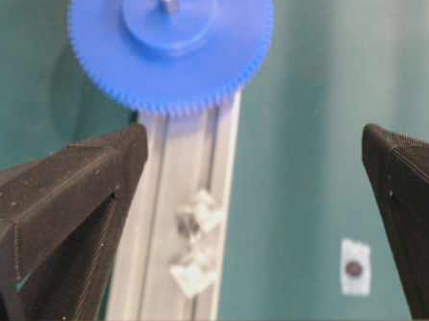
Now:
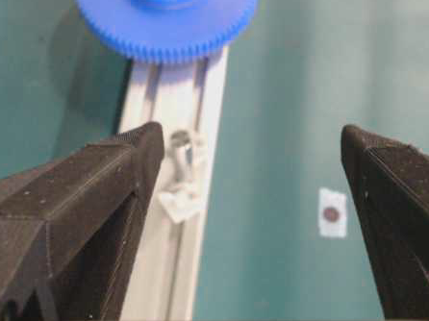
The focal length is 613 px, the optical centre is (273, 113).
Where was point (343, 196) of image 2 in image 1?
[367, 248]
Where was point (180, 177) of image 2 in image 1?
[192, 246]
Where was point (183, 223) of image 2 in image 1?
[196, 298]
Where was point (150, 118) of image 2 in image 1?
[159, 174]
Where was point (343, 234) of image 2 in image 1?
[367, 291]
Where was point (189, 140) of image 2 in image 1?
[198, 226]
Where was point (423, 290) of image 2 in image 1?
on the gripper
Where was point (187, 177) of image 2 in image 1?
[199, 246]
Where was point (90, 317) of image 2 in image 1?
on the gripper
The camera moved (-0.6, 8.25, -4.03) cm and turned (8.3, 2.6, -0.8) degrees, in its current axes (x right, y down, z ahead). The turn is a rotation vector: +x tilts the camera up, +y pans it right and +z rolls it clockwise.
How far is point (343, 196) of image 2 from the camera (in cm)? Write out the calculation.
Match in image 1: (367, 248)
Lens distortion: small
Without the rotation = (367, 248) rotated by (-8.3, -2.6, 0.8) degrees = (340, 345)
Shift in y = 345 - 196 = 149 px
Pixels from centre = 345 - 113 = 232 px
Depth = (focal length * move down - pixels from centre * move ahead) / shift = (613 * 8.25 - 232 * (-4.03)) / 149 = (5057.25 - (-934.96)) / 149 = 5992.21 / 149 = 40.2 cm
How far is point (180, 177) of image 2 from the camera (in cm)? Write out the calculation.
Match in image 1: (192, 246)
Lens distortion: small
Without the rotation = (192, 246) rotated by (-8.3, -2.6, 0.8) degrees = (157, 343)
Shift in y = 343 - 177 = 166 px
Pixels from centre = 343 - 113 = 230 px
Depth = (focal length * move down - pixels from centre * move ahead) / shift = (613 * 8.25 - 230 * (-4.03)) / 166 = (5057.25 - (-926.9)) / 166 = 5984.15 / 166 = 36.0 cm
